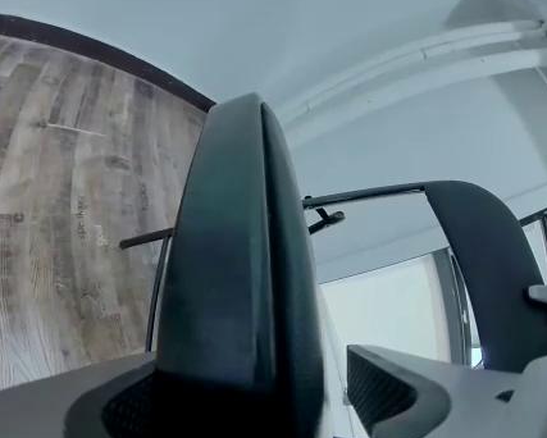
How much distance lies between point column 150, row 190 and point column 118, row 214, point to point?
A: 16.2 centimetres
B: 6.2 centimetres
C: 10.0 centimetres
A
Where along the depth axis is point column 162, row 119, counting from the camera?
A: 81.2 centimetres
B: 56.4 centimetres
A
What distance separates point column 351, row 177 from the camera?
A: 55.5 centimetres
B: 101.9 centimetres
B
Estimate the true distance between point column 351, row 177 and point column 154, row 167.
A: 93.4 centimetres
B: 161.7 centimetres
A
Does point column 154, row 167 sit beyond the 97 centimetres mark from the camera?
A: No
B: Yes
A
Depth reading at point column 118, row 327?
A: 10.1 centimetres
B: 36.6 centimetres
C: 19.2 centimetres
B
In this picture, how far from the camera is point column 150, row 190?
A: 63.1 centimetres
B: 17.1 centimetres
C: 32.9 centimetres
A
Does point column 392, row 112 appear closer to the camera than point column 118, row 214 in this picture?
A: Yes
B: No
B
